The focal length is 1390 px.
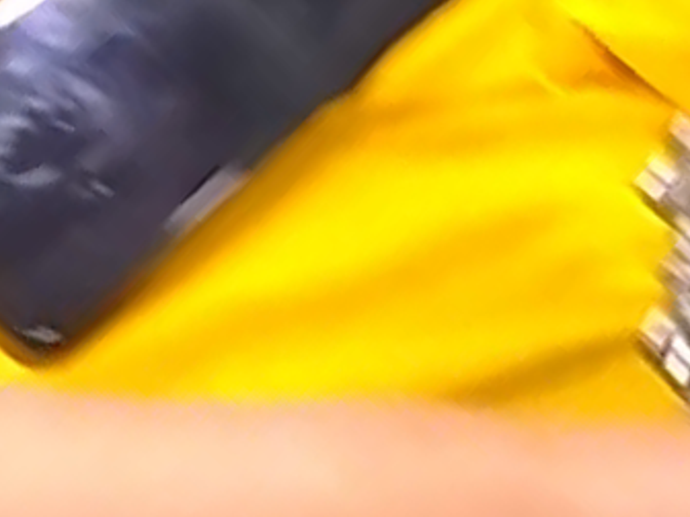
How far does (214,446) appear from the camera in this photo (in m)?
0.250

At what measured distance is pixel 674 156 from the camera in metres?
0.362

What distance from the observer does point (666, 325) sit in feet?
1.127

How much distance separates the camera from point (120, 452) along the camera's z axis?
253 millimetres

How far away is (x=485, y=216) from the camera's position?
1.162ft

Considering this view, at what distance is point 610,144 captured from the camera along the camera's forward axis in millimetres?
362

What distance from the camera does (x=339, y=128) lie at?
354 millimetres

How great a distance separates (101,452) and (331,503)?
45 mm

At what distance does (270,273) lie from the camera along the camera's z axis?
1.120 feet

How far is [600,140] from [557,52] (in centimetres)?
2.6

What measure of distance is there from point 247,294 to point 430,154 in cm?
6.0

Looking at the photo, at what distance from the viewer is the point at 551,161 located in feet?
1.179

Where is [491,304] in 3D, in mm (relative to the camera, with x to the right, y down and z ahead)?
(36, 11, 345)

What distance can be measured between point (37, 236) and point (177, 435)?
101mm

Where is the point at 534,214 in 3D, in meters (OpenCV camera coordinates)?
(0.048, -0.011, 0.355)

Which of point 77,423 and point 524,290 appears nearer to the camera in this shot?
point 77,423

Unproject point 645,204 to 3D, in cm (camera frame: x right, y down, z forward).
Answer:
(7.7, -1.4, 35.7)

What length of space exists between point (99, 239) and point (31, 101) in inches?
1.50

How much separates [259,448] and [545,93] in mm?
154

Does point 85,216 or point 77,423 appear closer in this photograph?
point 77,423
